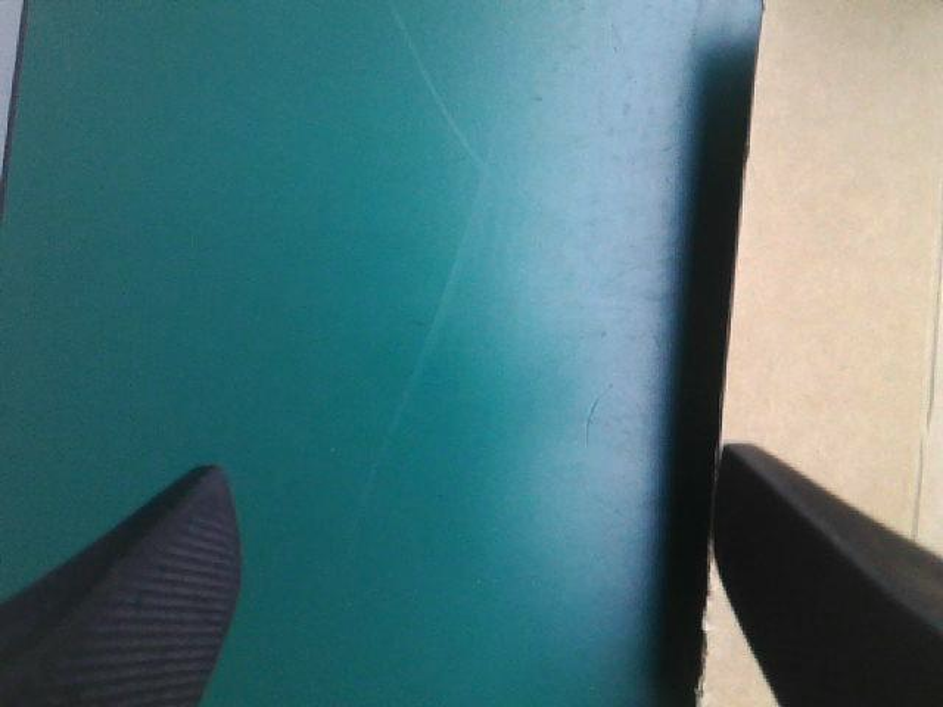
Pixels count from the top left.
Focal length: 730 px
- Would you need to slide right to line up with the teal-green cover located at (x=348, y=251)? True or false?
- false
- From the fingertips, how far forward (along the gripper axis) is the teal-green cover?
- roughly 181 millimeters
